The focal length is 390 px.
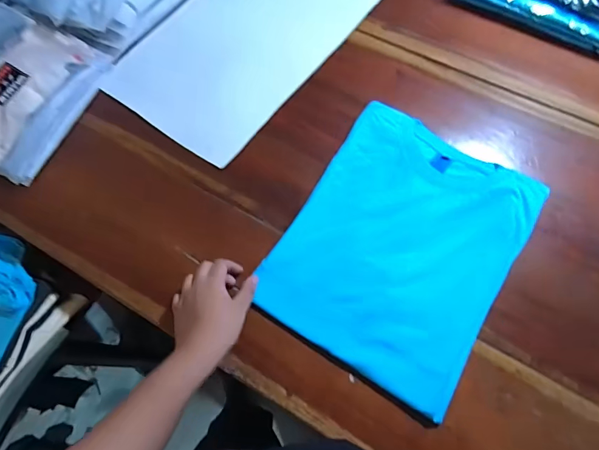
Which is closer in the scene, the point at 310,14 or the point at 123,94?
the point at 123,94

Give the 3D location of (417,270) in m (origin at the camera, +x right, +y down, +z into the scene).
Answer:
(0.154, 0.059, 0.507)

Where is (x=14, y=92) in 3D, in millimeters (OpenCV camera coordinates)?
(-413, -193, 565)

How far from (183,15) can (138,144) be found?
27.6cm

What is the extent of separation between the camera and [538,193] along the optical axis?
528mm

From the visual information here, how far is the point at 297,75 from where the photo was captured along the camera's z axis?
0.648m

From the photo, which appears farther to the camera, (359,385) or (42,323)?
(42,323)

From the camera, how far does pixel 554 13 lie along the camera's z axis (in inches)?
24.88

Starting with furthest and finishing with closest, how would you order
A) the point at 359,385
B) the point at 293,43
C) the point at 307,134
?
the point at 293,43 > the point at 307,134 > the point at 359,385

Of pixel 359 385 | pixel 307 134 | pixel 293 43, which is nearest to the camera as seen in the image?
pixel 359 385

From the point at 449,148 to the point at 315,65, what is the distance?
261 millimetres

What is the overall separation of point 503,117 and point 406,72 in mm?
167

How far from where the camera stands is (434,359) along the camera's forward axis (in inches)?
18.43

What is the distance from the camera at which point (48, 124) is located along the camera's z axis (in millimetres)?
588

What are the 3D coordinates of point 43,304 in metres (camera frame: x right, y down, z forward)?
(-0.368, 0.115, 0.560)

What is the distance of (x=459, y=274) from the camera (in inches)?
19.84

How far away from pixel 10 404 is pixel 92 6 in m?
0.602

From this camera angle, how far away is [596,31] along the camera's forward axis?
0.617 metres

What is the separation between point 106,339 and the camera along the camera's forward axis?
3.659 ft

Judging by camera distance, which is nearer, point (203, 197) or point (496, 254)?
point (496, 254)

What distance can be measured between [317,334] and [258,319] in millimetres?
76

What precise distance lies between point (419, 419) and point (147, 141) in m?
0.538

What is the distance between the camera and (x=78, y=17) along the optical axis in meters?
0.601
